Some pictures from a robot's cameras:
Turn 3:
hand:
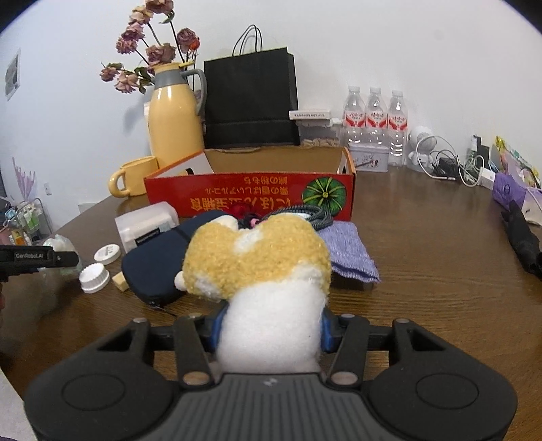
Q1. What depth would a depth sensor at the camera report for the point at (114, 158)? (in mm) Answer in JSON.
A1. {"answer_mm": 921}

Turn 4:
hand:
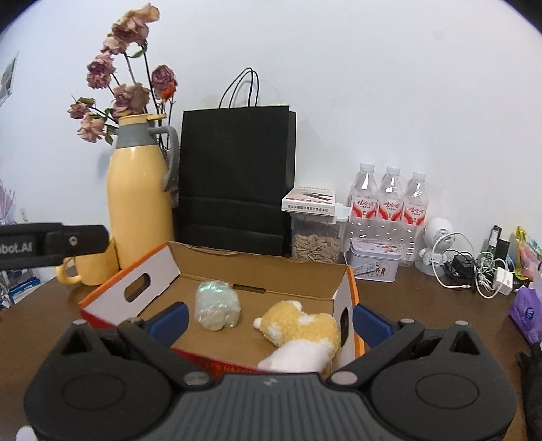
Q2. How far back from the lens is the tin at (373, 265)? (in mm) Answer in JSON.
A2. {"answer_mm": 481}

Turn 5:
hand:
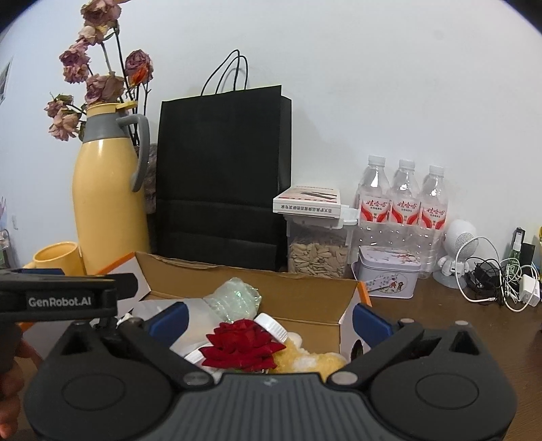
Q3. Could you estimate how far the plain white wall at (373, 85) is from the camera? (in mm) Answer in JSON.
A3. {"answer_mm": 401}

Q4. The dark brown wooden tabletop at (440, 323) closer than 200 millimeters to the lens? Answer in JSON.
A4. {"answer": false}

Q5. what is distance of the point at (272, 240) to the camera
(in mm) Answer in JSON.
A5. {"answer_mm": 426}

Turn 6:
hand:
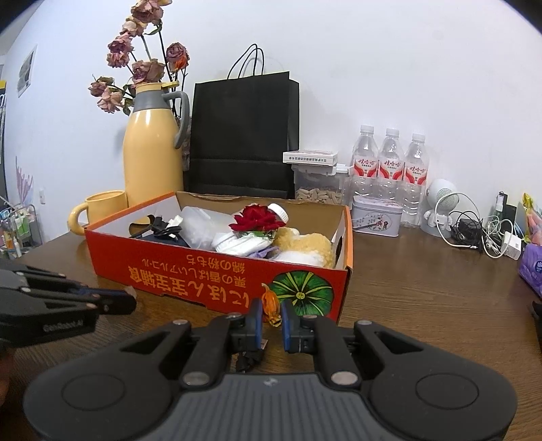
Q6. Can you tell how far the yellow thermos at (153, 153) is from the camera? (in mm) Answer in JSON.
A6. {"answer_mm": 456}

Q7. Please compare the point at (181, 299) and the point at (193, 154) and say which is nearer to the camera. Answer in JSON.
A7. {"answer": "point at (181, 299)"}

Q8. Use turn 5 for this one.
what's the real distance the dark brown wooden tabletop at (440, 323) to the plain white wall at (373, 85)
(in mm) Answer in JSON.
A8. {"answer_mm": 452}

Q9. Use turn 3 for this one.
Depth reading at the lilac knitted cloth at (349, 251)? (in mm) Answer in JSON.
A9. {"answer_mm": 229}

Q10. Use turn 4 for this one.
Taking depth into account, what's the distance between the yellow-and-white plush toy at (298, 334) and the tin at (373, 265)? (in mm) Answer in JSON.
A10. {"answer_mm": 282}

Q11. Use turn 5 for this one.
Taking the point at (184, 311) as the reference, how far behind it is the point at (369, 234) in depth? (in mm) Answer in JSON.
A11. {"answer_mm": 326}

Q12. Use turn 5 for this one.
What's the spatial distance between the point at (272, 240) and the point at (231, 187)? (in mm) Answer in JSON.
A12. {"answer_mm": 115}

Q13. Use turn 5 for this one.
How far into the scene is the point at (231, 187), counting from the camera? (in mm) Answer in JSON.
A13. {"answer_mm": 423}

